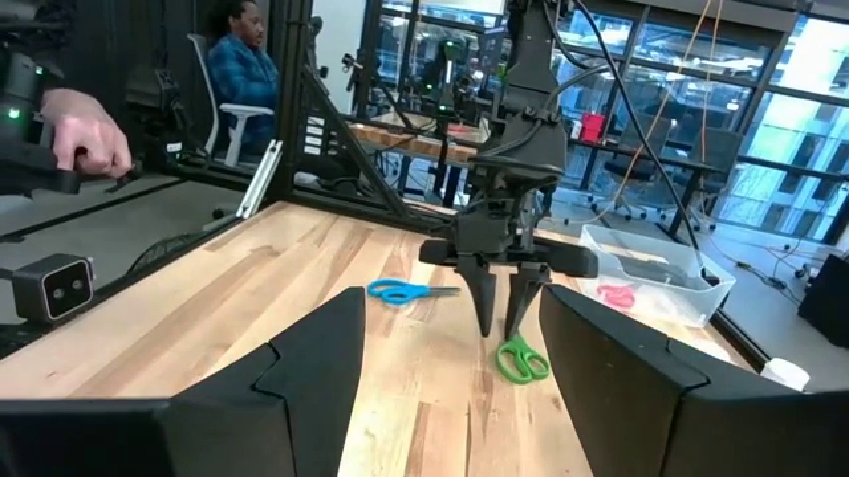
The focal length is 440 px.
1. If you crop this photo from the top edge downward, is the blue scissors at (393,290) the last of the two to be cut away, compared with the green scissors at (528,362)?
no
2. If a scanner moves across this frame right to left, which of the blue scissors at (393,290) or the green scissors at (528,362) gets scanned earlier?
the green scissors
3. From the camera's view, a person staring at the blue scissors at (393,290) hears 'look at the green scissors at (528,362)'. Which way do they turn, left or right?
right
